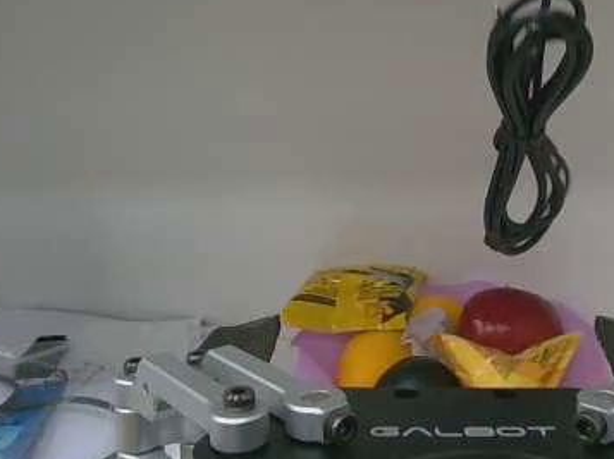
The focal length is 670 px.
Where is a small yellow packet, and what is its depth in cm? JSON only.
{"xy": [480, 367], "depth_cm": 40.4}
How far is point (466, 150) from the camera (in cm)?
54.7
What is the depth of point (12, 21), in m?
0.56
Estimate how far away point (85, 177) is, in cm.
59.2
